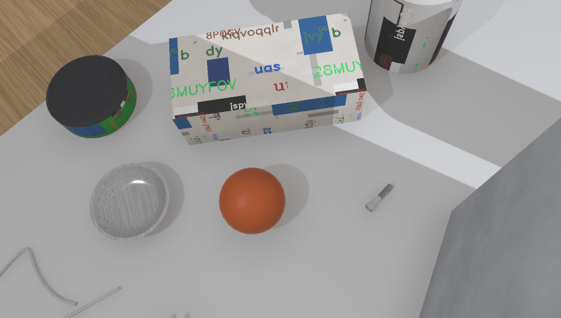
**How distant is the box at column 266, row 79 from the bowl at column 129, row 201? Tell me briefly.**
Roughly 0.181 meters.

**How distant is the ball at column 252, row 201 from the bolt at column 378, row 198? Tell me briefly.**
Roughly 0.125 meters.

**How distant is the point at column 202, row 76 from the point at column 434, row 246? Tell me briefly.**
Roughly 0.266 meters.

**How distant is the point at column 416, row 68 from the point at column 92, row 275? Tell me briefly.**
Roughly 0.381 meters.

